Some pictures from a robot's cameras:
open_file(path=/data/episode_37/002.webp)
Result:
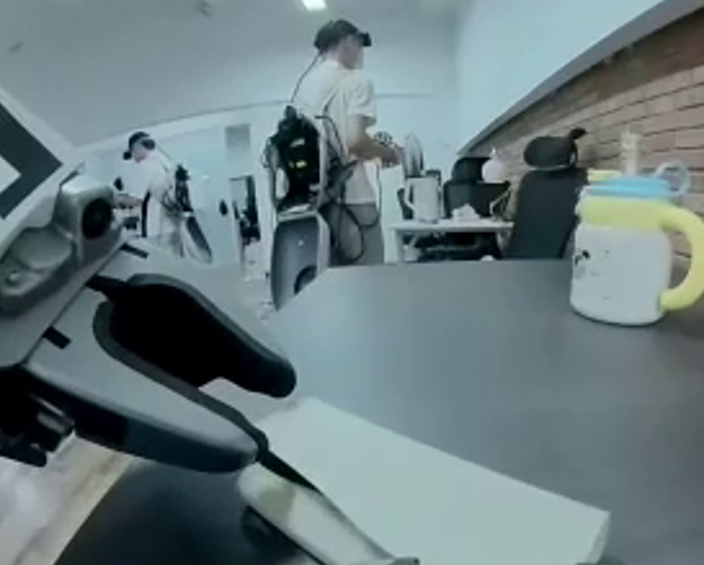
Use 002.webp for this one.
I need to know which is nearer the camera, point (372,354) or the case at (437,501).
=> The nearer one is the case at (437,501).
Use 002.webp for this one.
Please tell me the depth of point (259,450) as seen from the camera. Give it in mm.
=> About 158 millimeters from the camera.
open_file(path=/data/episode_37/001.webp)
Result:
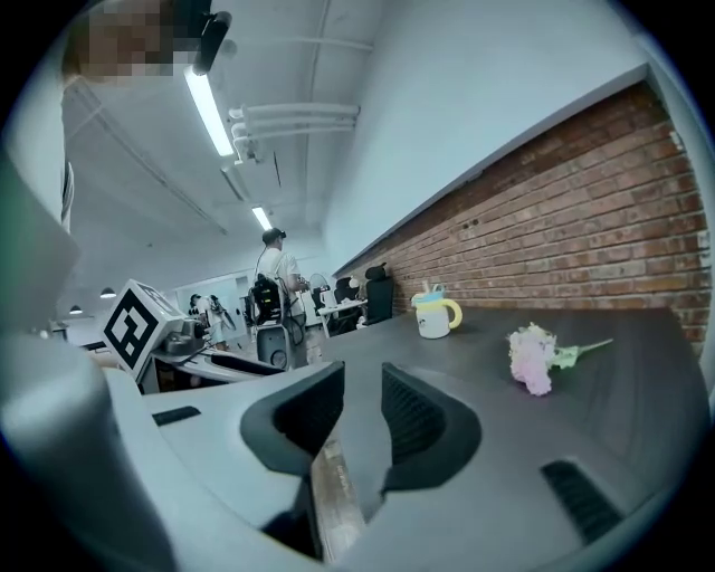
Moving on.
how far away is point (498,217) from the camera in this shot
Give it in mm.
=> I'd estimate 667 millimeters.
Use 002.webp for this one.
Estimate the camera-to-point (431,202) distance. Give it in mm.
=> Around 2384 millimeters.
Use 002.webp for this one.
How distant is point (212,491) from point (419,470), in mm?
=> The distance is about 121 millimeters.
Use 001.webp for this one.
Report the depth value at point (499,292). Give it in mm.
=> It's roughly 745 millimeters from the lens.
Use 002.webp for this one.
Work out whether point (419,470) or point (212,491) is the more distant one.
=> It's point (212,491).
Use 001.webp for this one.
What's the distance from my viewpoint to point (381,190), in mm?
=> Close to 1398 millimeters.
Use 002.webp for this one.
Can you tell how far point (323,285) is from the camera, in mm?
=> Estimated at 710 millimeters.
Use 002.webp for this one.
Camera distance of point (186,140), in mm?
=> It's roughly 4898 millimeters from the lens.
